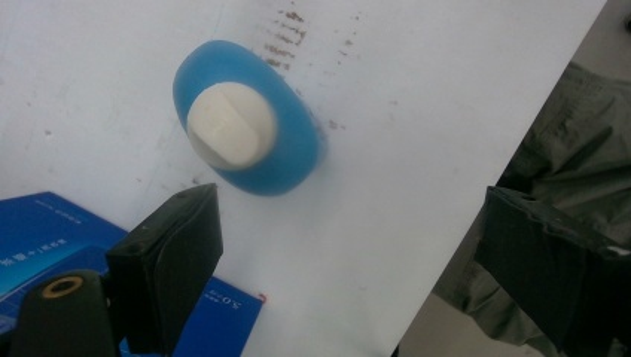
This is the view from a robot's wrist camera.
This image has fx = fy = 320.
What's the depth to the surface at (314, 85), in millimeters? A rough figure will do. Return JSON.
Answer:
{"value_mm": 299}
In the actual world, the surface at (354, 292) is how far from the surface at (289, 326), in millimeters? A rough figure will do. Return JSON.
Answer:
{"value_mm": 77}
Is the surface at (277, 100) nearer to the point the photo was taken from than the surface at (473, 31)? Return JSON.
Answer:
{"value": true}
